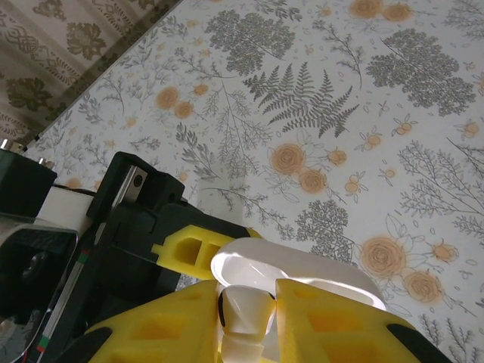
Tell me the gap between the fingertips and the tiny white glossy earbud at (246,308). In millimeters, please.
approximately 9 mm
